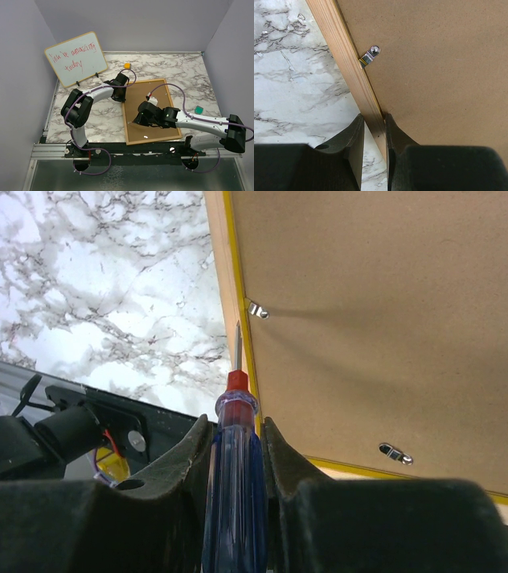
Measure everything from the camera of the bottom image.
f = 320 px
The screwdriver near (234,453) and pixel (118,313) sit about 0.266 metres from each other.
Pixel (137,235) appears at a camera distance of 0.276 metres.
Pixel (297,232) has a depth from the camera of 0.199 metres.
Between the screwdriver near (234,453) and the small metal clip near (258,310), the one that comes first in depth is the screwdriver.
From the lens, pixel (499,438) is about 0.183 metres away.
